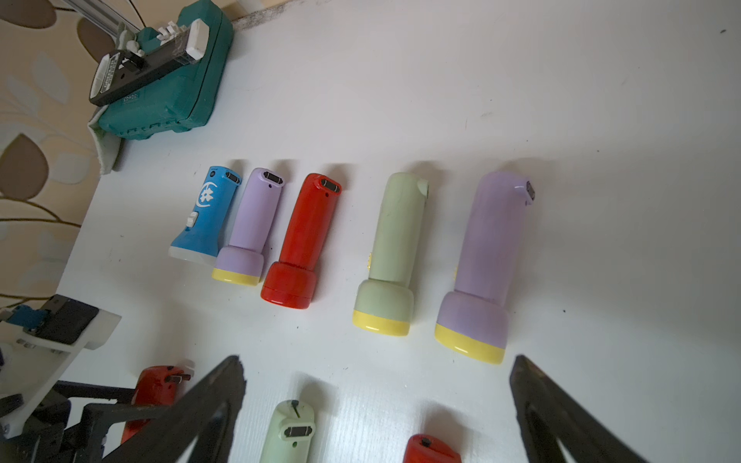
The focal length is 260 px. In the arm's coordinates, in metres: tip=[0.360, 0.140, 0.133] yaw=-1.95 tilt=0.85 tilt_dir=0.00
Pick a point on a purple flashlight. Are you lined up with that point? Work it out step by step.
Purple flashlight: at (472, 317)
Going straight down, the gripper lands at: (438, 343)
Error right in the picture: about 0.029 m
Error up in the picture: about 0.019 m
Picture right, in the arm's axes = (cos(yaw), sin(yaw)) = (cos(-1.95), sin(-1.95)) = (-0.370, -0.929)
Picture up, in the arm's axes = (-sin(yaw), cos(yaw)) = (0.929, -0.370)
Move = error right * picture right + error up * picture up = 0.029 * (-0.370, -0.929) + 0.019 * (0.929, -0.370) = (0.007, -0.034) m
Target = tip + move = (0.360, 0.140) + (0.007, -0.034) = (0.367, 0.106) m
Distance to move = sqrt(0.007^2 + (-0.034)^2) = 0.035 m
Lined up (within 0.02 m)? 0.035 >= 0.02, so no
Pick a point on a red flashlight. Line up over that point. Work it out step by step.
Red flashlight: at (289, 285)
Going straight down, the gripper lands at: (438, 343)
Error right in the picture: about -0.126 m
Error up in the picture: about 0.043 m
Picture right, in the arm's axes = (cos(yaw), sin(yaw)) = (cos(-1.95), sin(-1.95)) = (-0.370, -0.929)
Picture up, in the arm's axes = (-sin(yaw), cos(yaw)) = (0.929, -0.370)
Move = error right * picture right + error up * picture up = -0.126 * (-0.370, -0.929) + 0.043 * (0.929, -0.370) = (0.087, 0.101) m
Target = tip + move = (0.360, 0.140) + (0.087, 0.101) = (0.447, 0.241) m
Distance to move = sqrt(0.087^2 + 0.101^2) = 0.133 m
Lined up already (within 0.02 m)? 0.133 >= 0.02, so no
